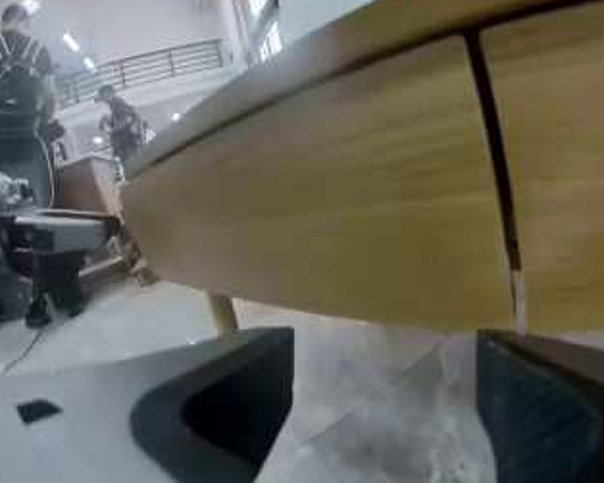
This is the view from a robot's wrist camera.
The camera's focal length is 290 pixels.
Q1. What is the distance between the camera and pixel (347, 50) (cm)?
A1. Looks like 8.2 centimetres.

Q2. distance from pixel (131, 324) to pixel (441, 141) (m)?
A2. I get 1.392 metres.

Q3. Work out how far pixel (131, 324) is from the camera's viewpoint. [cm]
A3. Its depth is about 118.9 centimetres.

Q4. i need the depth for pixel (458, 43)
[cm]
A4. Estimated at 6.1 centimetres.

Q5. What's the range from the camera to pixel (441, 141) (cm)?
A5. That's 8.0 centimetres.

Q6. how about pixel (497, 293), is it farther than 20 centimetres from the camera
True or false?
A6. False.

